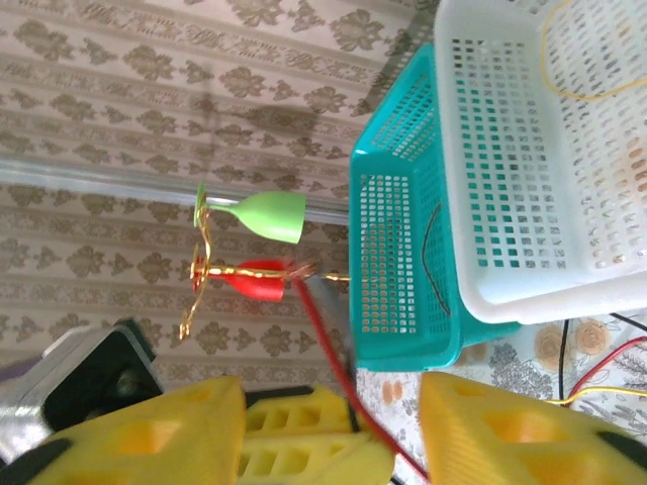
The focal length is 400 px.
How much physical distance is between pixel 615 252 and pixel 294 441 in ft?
0.99

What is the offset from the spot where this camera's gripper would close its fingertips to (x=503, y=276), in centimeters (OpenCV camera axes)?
(14.6, -0.7, 23.3)

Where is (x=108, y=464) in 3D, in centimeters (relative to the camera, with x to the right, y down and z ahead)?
(-3.3, 3.4, 5.9)

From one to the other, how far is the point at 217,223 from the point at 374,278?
1.539ft

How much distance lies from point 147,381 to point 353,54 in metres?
0.53

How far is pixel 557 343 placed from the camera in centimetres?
35.7

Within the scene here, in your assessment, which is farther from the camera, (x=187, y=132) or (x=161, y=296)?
(x=161, y=296)

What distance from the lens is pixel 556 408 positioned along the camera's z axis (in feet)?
0.24

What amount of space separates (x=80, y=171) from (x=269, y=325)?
0.52 meters

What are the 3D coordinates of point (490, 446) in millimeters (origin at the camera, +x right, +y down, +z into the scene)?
(26, 32, 61)

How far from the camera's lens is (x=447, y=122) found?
1.245 feet

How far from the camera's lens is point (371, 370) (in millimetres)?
487

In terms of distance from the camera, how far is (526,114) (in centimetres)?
38.2

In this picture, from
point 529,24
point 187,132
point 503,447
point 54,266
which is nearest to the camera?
point 503,447

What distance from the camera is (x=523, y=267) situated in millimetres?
333

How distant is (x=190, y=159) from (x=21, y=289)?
41.0cm

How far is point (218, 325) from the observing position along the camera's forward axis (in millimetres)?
840

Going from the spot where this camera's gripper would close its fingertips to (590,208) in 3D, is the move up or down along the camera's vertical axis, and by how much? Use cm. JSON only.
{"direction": "up", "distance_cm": 6.4}

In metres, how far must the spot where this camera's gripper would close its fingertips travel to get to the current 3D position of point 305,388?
0.07

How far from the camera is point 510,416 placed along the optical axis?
0.236 feet

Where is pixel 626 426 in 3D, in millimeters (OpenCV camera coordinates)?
(224, 138, 292)

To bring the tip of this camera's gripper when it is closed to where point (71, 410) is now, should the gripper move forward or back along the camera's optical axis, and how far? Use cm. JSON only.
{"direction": "forward", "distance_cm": 3.6}

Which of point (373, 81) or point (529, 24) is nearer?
point (529, 24)

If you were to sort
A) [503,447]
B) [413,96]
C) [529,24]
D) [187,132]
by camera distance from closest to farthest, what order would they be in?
[503,447] < [529,24] < [413,96] < [187,132]

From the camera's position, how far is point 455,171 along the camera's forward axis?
36.1 centimetres

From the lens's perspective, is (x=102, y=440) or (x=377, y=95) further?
(x=377, y=95)

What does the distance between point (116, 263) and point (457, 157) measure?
734mm
